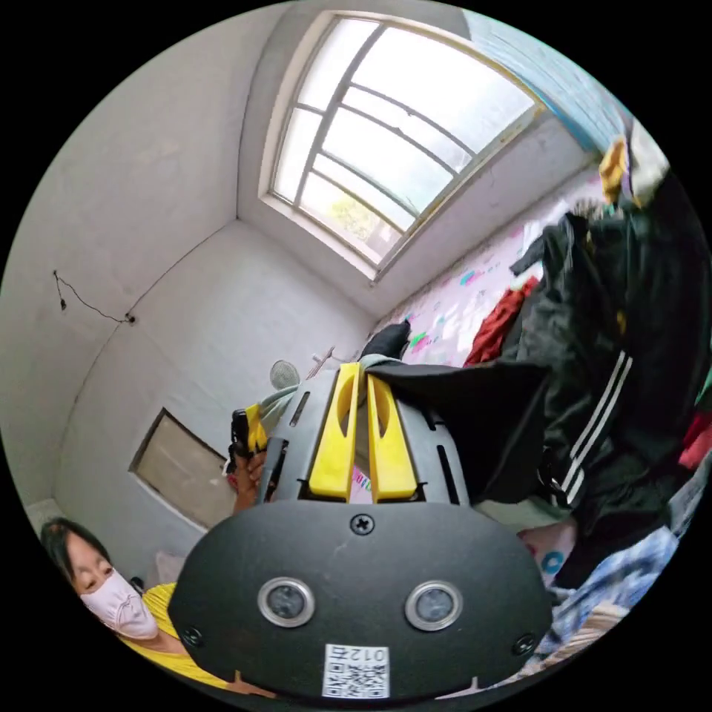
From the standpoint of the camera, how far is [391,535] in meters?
0.041

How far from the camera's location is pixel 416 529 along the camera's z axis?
41 millimetres

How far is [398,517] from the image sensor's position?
44 millimetres
